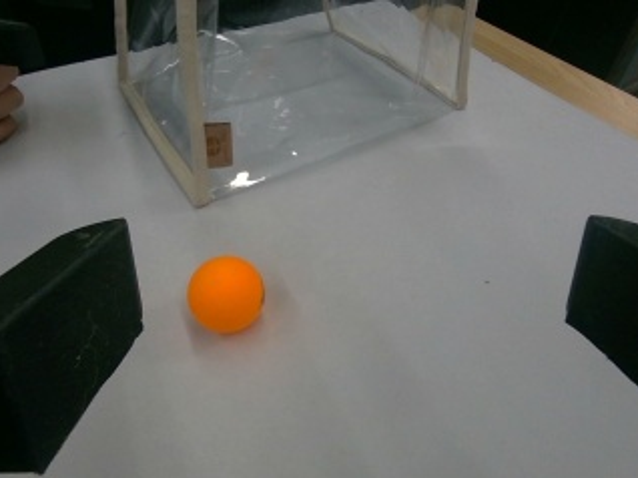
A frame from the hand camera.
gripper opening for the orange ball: 3.8 centimetres
